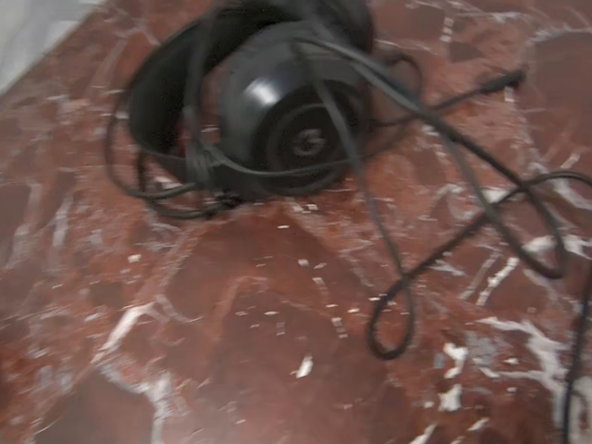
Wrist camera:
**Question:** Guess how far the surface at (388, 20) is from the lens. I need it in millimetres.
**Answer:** 359 mm.

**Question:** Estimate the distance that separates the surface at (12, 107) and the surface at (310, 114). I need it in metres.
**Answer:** 0.428 m.

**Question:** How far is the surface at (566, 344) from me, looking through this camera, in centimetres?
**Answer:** 19.7 cm.

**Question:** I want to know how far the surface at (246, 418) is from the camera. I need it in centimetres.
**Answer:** 22.2 cm.

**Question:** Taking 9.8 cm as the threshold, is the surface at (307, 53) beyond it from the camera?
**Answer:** Yes.

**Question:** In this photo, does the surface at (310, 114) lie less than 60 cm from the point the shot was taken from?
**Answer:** Yes.

